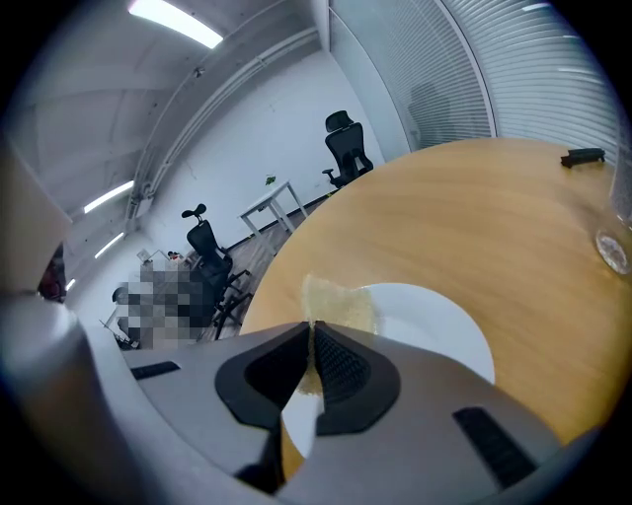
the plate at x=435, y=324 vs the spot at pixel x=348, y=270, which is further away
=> the spot at pixel x=348, y=270
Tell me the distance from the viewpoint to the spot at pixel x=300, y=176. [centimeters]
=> 274.8 centimeters
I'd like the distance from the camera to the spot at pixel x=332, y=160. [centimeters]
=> 251.1 centimeters
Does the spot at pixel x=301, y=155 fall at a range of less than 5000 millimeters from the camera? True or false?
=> true
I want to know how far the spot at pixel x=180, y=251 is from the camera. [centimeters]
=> 398.8 centimeters
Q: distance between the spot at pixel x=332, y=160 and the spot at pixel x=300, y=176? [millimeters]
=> 682 millimeters
